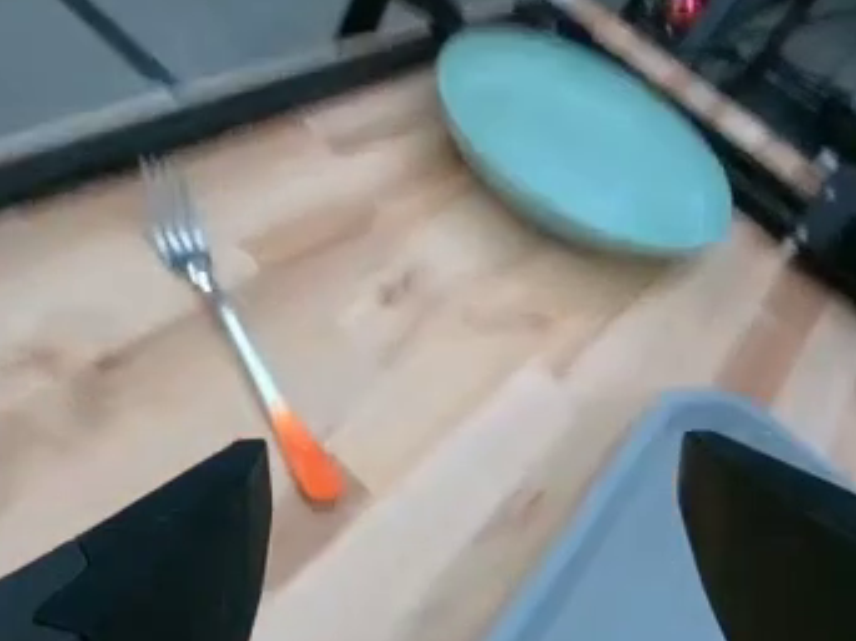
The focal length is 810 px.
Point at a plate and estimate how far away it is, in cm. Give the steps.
Location: (577, 143)
Edge pixels: (443, 55), (719, 239)
Apparent span = sqrt((719 - 443)**2 + (239 - 55)**2) = 332 px
Real span ~ 24.9 cm
Depth = focal length * real span / apparent span = 810 * 24.9 / 332 = 60.8 cm
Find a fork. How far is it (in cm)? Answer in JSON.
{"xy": [178, 235], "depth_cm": 43.2}
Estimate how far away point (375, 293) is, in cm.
46.2
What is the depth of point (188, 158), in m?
0.476
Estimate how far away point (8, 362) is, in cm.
34.9
